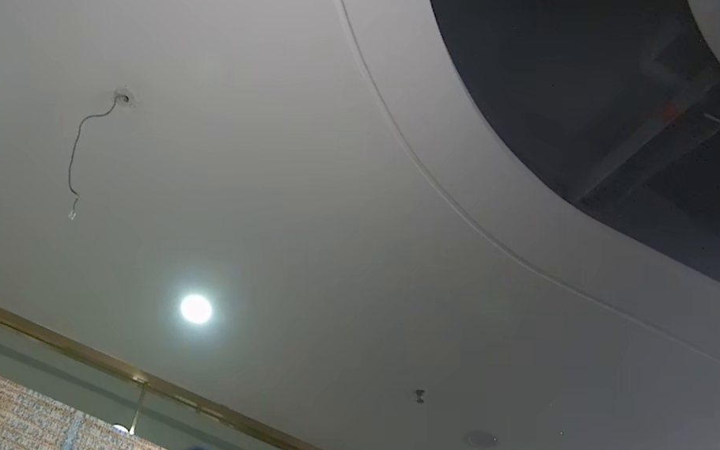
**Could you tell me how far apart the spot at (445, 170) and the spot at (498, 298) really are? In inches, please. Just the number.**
22.8

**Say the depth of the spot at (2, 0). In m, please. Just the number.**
1.335

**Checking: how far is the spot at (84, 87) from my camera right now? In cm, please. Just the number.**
152.9

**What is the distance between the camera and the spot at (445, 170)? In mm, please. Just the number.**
1776

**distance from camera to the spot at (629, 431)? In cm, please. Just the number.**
263.0

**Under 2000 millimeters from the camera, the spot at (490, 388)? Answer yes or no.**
no

